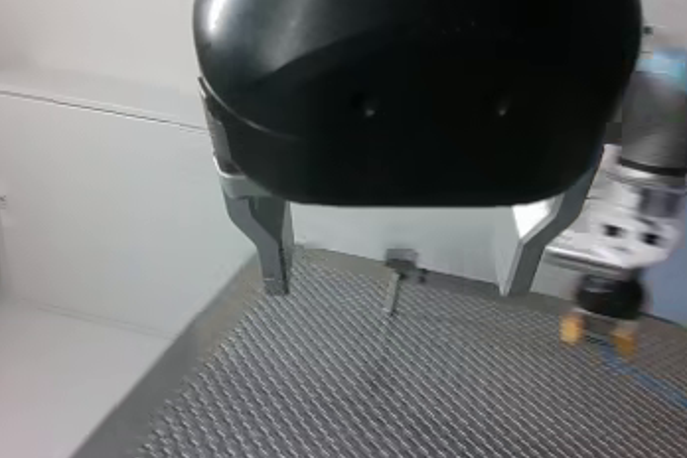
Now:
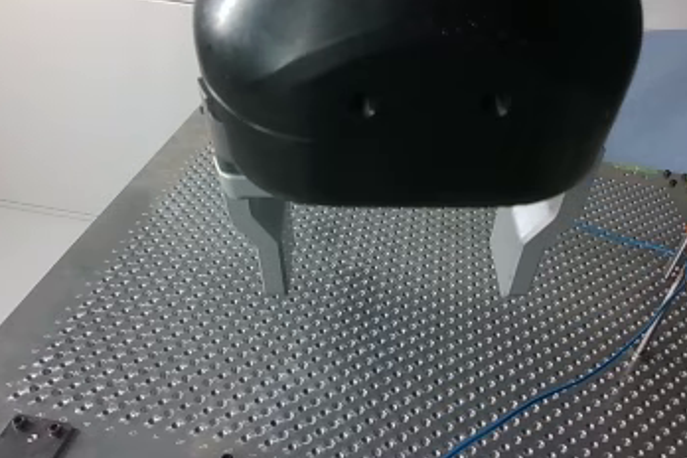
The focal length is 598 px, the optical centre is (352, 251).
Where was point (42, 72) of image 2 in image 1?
[112, 192]
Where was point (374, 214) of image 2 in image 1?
[435, 372]
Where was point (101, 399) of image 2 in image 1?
out of view
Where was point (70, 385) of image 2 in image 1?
out of view
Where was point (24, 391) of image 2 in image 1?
out of view
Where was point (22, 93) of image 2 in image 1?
[91, 210]
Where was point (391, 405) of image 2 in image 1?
out of view
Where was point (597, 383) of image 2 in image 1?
out of view
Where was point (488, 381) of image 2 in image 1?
out of view
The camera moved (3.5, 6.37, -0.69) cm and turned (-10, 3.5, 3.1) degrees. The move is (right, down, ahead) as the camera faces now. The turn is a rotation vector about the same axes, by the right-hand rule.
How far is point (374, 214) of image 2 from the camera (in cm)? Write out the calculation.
In image 1: (435, 372)
Lens distortion: small
Without the rotation = (435, 372) rotated by (10, -3.5, -3.1) degrees = (400, 262)
Disparity in y = 262 - 214 = 48 px
Pixels from centre = 262 - 251 = 11 px
Depth = (focal length * move down - pixels from centre * move ahead) / disparity = (598 * 6.37 - 11 * (-0.69)) / 48 = (3809.26 - (-7.59)) / 48 = 3816.85 / 48 = 79.5 cm
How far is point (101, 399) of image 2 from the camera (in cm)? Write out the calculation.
In image 1: out of view, so can't triangulate
Depth ≈ 51.9 cm
